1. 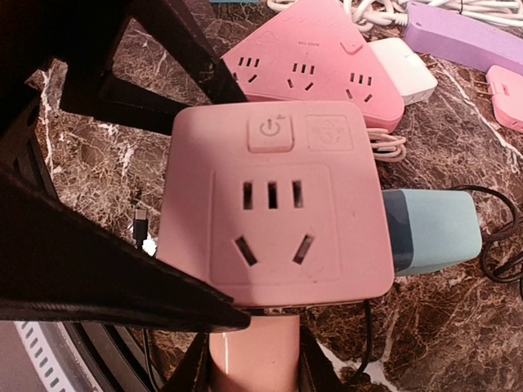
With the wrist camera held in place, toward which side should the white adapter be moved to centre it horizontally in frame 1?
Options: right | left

left

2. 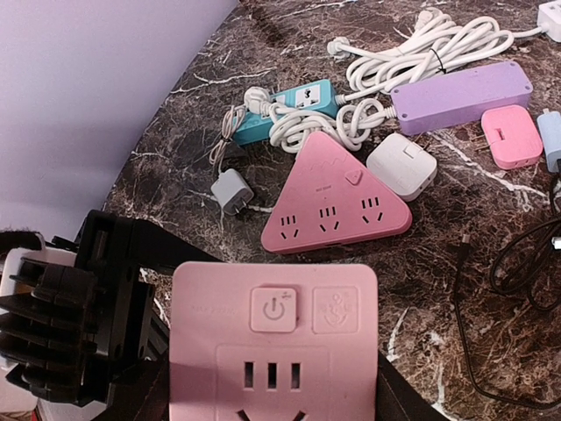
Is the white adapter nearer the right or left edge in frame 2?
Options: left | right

right

